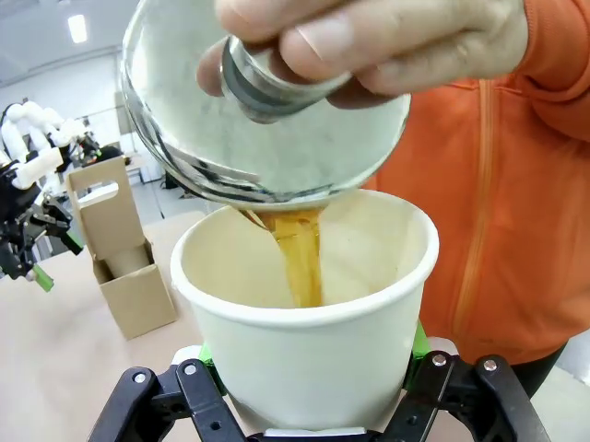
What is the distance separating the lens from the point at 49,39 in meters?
2.936

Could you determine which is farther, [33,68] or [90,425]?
[33,68]

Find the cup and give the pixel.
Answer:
[313, 332]

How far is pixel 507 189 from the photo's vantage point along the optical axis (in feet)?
0.789

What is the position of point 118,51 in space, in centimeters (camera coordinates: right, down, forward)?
(-307.5, -308.3, 470.1)

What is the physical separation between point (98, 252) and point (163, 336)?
15.8 centimetres

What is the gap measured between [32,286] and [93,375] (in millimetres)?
396

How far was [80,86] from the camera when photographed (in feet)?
14.885

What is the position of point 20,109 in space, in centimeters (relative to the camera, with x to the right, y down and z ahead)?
(-159.3, -69.2, 138.3)

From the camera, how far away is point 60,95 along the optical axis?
4.387m

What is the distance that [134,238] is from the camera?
1.514 ft

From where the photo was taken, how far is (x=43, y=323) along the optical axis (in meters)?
0.439

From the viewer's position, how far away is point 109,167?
41.3 cm

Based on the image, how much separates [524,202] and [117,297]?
45.2cm

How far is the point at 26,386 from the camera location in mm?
304

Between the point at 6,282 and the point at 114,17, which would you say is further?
the point at 114,17

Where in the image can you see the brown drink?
(301,261)

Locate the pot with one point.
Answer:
(268, 121)

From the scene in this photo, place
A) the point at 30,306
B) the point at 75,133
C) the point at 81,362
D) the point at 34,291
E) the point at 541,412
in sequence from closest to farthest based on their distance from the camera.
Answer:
the point at 81,362 → the point at 30,306 → the point at 34,291 → the point at 541,412 → the point at 75,133
